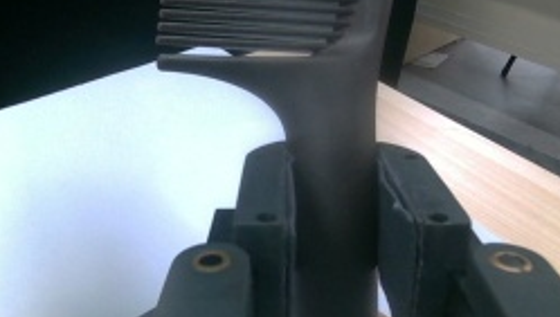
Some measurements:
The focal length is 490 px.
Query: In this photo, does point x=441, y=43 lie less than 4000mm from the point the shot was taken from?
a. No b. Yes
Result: b
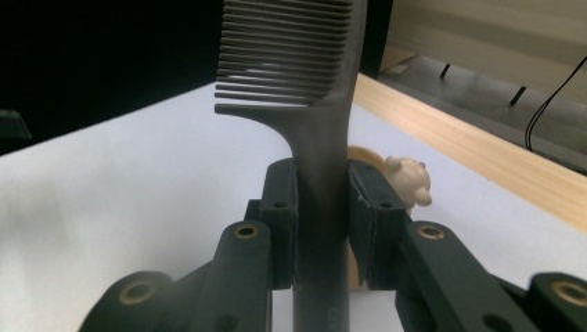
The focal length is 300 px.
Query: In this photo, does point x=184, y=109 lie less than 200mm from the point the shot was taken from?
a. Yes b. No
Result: b
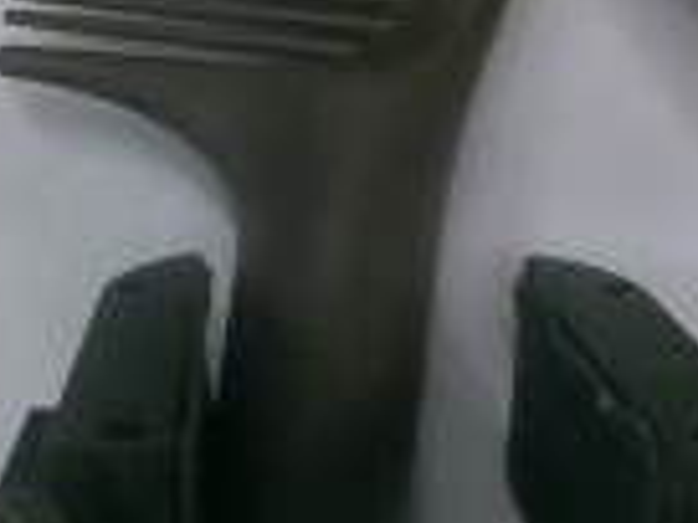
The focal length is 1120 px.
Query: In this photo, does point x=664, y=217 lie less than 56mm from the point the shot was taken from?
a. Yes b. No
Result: b
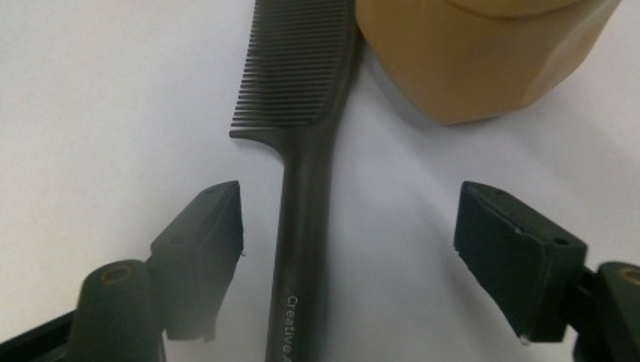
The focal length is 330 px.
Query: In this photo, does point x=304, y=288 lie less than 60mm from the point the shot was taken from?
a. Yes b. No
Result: b
